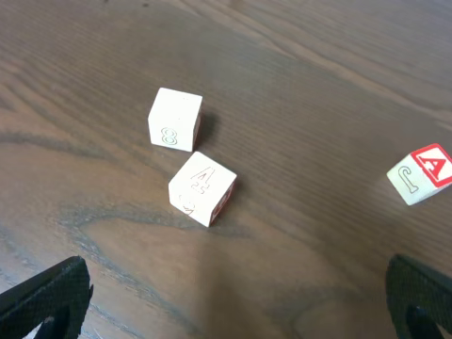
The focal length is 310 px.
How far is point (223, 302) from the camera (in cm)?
17.5
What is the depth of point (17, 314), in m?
0.067
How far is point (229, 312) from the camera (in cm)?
17.3
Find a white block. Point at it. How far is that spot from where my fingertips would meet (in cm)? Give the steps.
Where the fingertips would meet: at (232, 280), depth ≈ 9.5 cm
White block: at (201, 186), depth ≈ 17.4 cm
Forward = object depth − fingertip depth = 17.4 − 9.5 = 7.9 cm
Right of the fingertips ≈ -1.8 cm
Down from the fingertips ≈ -2.4 cm
Distance = √(forward² + right² + down²) = √(7.9² + (-1.8)² + (-2.4)²) = 8.5 cm
